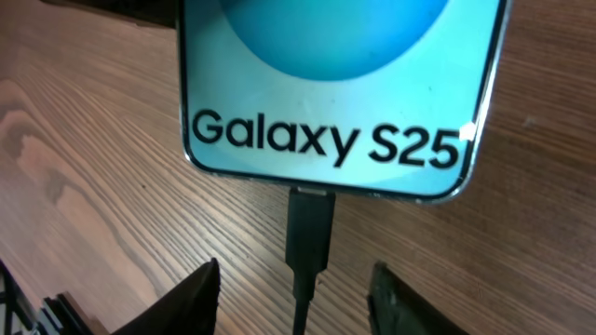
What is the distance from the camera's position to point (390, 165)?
70mm

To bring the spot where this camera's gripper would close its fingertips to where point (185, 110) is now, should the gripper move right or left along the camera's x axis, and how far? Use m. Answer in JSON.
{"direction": "left", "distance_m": 0.028}

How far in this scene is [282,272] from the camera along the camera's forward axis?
0.224 m

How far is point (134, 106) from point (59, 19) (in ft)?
0.656

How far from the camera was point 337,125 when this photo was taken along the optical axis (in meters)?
0.070

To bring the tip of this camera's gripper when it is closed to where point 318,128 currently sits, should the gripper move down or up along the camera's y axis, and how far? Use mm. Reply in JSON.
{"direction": "up", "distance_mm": 44}

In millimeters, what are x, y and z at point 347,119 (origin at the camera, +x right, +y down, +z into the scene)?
(12, -11, 69)

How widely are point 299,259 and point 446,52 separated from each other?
65mm

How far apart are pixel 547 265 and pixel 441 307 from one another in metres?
0.059

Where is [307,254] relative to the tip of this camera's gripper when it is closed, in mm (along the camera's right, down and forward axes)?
(4, -9, -7)

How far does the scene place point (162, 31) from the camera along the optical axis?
0.296m

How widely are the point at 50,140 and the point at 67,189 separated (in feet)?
0.245

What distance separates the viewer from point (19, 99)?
0.419m

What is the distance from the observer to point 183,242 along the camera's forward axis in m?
0.271

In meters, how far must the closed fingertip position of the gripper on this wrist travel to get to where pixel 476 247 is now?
0.128

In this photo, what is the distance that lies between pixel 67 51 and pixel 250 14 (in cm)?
41.9

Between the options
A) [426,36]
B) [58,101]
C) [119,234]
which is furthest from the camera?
[58,101]

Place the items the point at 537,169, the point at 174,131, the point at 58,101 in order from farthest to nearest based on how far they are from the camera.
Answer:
the point at 58,101
the point at 174,131
the point at 537,169

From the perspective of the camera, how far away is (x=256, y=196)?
0.780 ft

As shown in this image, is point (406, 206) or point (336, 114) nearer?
point (336, 114)

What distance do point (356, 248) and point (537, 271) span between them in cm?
9.7

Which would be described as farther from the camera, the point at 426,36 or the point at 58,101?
the point at 58,101

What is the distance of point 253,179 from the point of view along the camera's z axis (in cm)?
7.9

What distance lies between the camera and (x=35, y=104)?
398mm

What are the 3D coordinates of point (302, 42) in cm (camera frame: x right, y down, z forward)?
(0.2, -2.8, 6.7)

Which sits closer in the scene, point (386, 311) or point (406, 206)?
point (386, 311)

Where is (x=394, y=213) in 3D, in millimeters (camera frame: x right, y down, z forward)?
(63, 30, 191)
